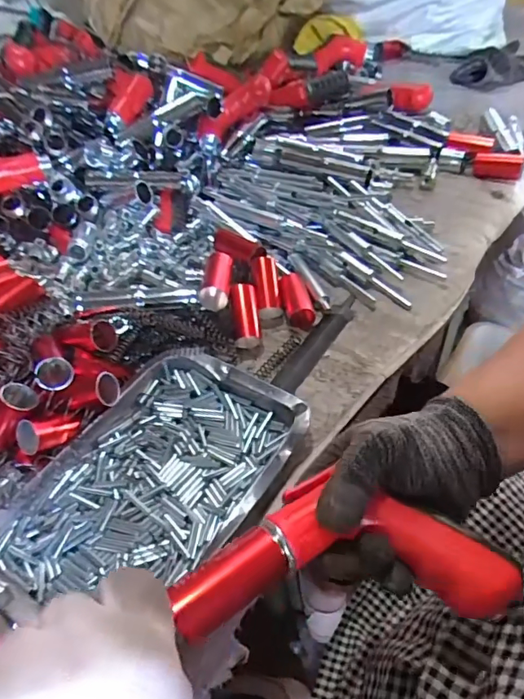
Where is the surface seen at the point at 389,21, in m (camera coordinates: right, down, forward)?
(0.242, -0.608, 0.974)

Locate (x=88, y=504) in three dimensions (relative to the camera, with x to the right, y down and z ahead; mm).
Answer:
(-142, 128, 401)

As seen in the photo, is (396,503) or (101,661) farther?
(396,503)

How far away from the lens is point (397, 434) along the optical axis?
0.258 metres

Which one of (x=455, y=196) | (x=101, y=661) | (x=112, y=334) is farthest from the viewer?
(x=455, y=196)

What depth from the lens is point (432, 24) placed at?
95.5 cm

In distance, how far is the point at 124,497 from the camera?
1.324 feet

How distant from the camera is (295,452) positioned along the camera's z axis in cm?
42.4

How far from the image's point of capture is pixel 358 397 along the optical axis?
1.490 feet

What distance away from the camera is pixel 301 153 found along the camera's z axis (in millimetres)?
709

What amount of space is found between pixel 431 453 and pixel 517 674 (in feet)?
0.364

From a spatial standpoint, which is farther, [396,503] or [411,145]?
[411,145]

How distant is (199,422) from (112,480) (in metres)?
0.089

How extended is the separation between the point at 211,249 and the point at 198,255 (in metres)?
0.021

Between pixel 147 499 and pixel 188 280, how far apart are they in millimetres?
263

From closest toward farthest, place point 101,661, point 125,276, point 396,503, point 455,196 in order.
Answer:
point 101,661, point 396,503, point 125,276, point 455,196

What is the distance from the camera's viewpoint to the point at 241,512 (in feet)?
1.176

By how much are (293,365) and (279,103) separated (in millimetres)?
496

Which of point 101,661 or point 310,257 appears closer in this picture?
point 101,661

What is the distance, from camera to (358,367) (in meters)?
0.483

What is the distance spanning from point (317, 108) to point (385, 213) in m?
0.311

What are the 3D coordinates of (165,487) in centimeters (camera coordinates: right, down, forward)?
(-8.0, 11.7, 41.0)

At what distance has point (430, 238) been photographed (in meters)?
0.596
